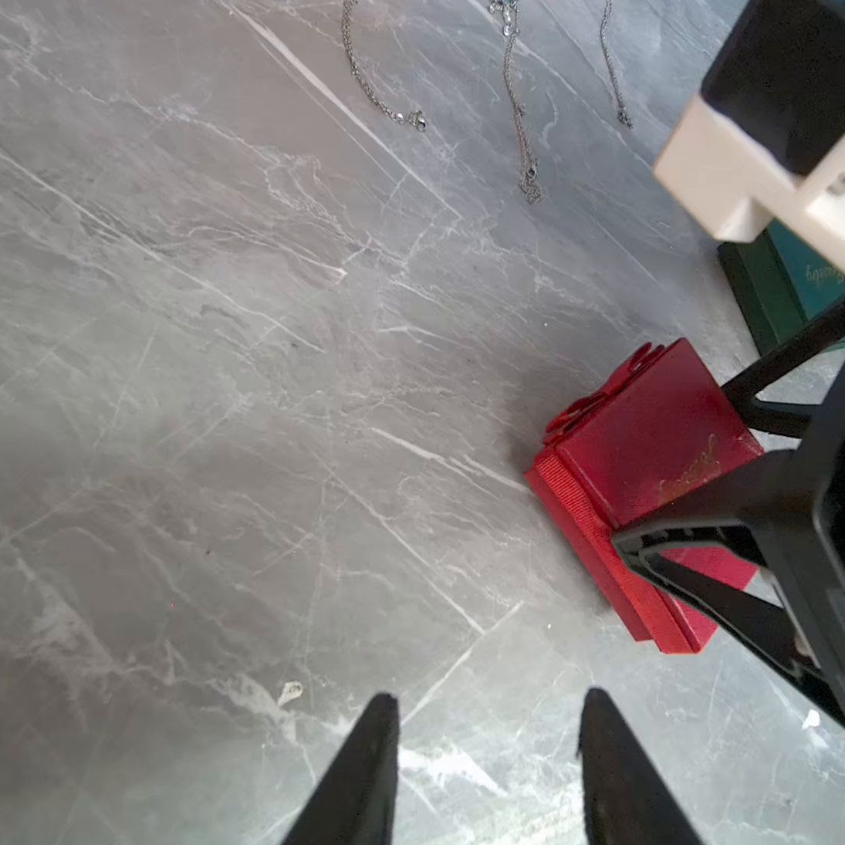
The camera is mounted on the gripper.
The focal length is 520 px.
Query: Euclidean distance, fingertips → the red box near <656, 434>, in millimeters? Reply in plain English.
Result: It measures 131 mm.
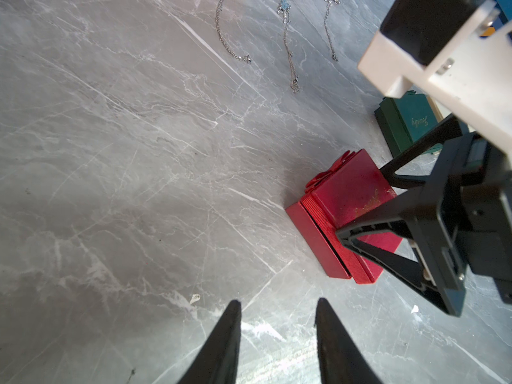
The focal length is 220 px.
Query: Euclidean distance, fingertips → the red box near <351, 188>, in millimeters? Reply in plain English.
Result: It measures 126 mm.
